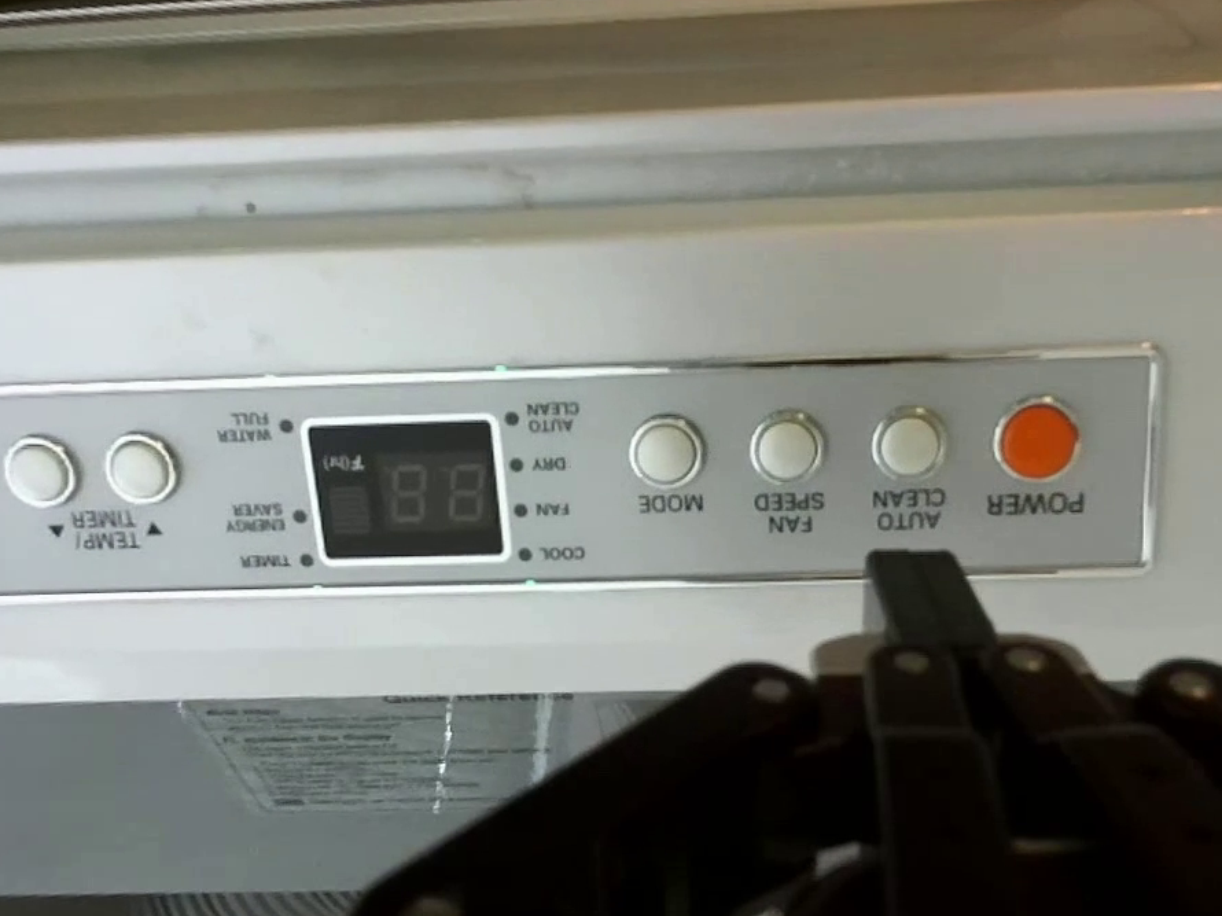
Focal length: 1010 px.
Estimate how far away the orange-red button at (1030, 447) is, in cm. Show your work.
Real size ≈ 1.7 cm
Edge pixels: (1008, 470), (1066, 412)
Size in pixels = √((1066 − 1008)² + (470 − 412)²) = 82 px
Distance from the camera = focal length × real size ÷ size in pixels = 1010 × 1.7 ÷ 82 = 20.9 cm
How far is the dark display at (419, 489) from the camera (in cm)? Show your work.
Real size ≈ 4.0 cm
Edge pixels: (316, 492), (497, 488)
Size in pixels = √((497 − 316)² + (492 − 488)²) = 181 px
Distance from the camera = focal length × real size ÷ size in pixels = 1010 × 4.0 ÷ 181 = 22.3 cm
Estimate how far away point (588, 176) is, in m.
0.216
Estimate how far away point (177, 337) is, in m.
0.213
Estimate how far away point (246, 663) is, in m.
0.231
